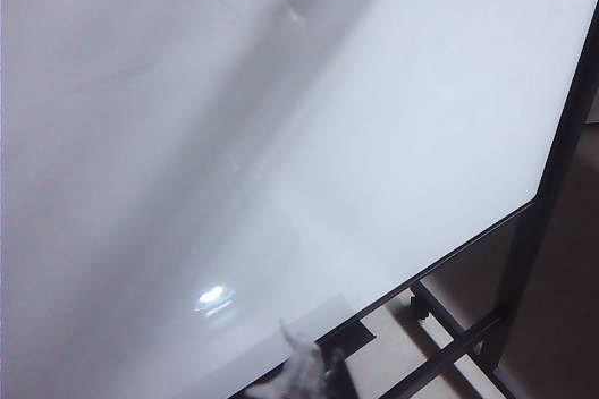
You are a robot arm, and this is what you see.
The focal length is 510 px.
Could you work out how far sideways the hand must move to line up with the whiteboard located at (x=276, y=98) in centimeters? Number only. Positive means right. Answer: -5.9
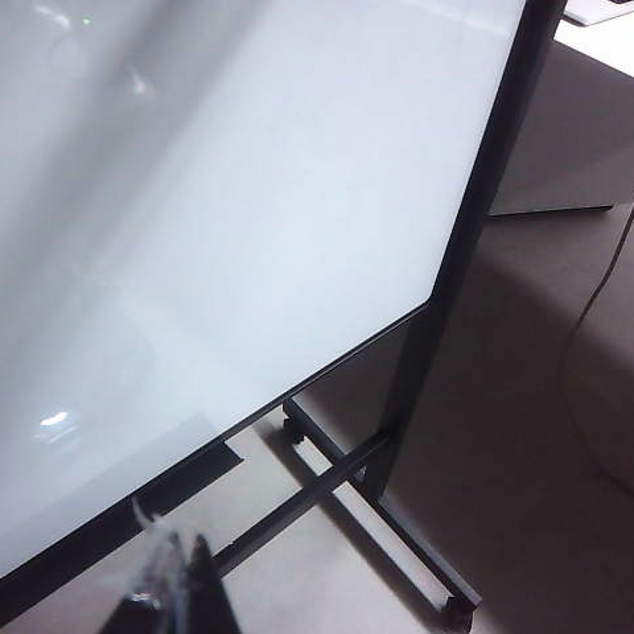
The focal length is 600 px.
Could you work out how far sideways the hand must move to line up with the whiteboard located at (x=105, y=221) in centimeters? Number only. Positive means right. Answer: -7.3
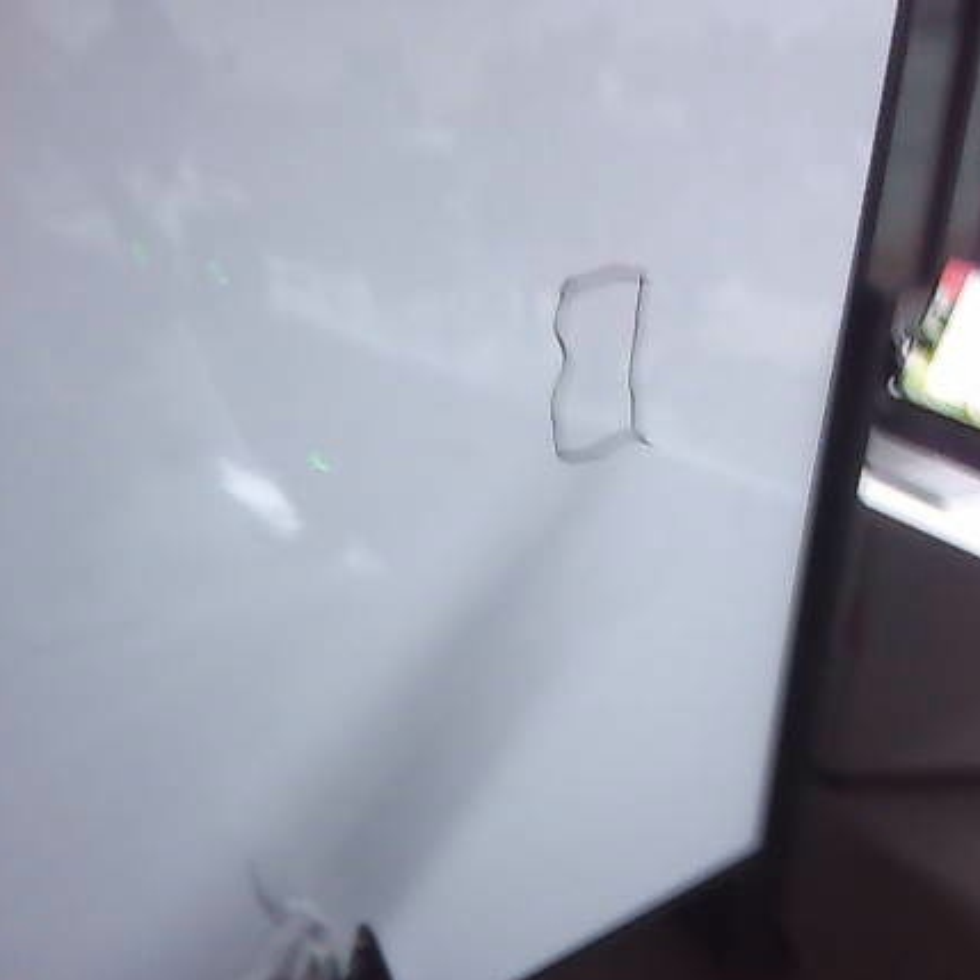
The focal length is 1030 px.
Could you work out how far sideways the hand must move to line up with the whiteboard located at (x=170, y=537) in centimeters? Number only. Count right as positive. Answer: -11.8
